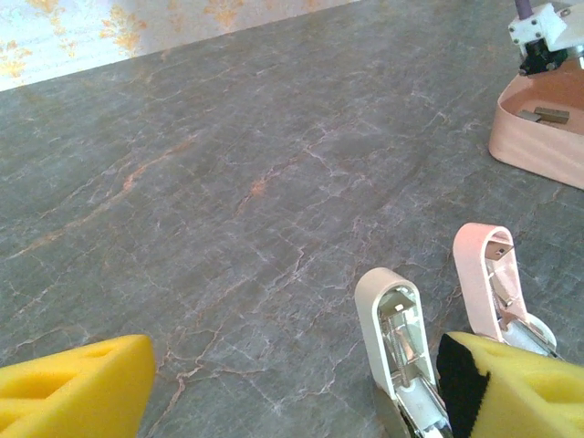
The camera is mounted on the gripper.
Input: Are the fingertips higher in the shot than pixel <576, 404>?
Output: Yes.
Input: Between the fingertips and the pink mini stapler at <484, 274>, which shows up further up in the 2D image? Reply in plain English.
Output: In the 2D image, the pink mini stapler at <484, 274> appears further up.
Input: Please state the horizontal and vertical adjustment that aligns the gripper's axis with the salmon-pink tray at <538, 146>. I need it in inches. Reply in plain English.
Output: 7.1 in right and 0.3 in up, then it's aligned.
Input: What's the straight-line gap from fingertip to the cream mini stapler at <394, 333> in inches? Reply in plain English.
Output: I estimate 2.6 in.
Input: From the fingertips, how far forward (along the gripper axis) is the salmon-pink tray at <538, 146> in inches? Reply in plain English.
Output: About 7.5 in, forward only.
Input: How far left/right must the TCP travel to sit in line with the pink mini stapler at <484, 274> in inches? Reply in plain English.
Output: I'd say 3.3 in right.
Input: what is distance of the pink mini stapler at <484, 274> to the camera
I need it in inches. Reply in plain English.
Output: 6.1 in from the camera.
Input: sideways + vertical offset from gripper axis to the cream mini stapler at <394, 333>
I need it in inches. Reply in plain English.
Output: To center the cream mini stapler at <394, 333> on the tool axis, the gripper moves 1.6 in right and 1.2 in down.
